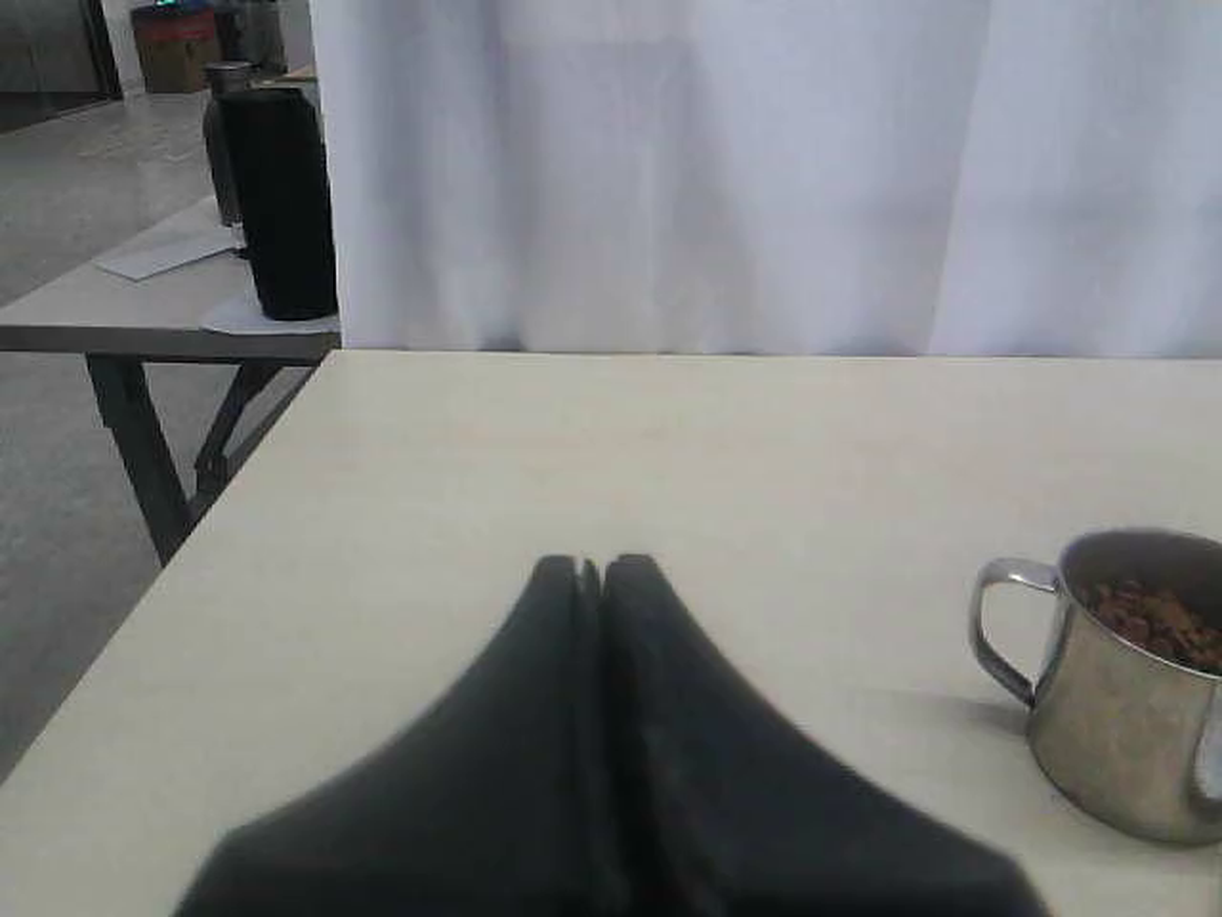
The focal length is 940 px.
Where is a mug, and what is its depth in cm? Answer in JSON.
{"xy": [1127, 721], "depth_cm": 31.3}
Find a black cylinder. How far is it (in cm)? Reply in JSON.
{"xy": [273, 138], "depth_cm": 65.8}
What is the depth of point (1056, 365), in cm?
65.8
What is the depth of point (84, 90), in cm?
362.7
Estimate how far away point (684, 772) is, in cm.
6.8
